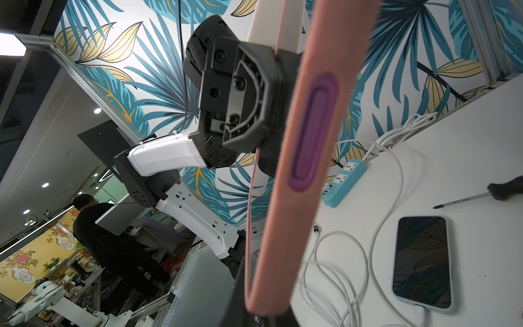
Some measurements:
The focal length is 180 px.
Input: What depth does the camera see the dark phone at (421,260) at?
(A) 30 cm (B) 59 cm
Output: A
Input: what length is the dark phone at (421,260)
(A) 14 cm (B) 29 cm (C) 60 cm
Output: A
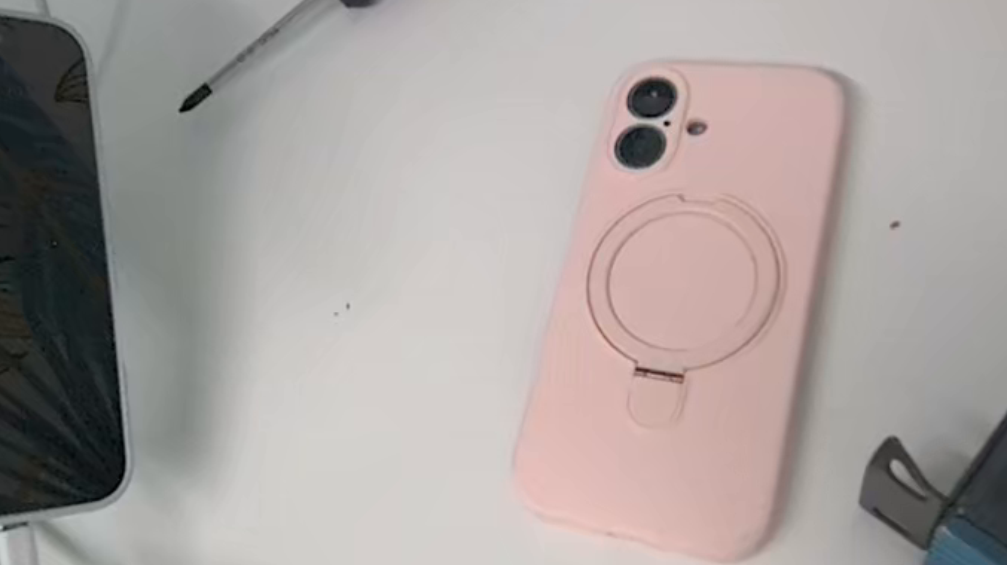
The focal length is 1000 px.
Input: What depth does the camera see the pink-cased phone at (683,308) at?
(A) 59 cm (B) 31 cm
Output: B
Input: what length is the pink-cased phone at (683,308)
(A) 15 cm (B) 8 cm
Output: A
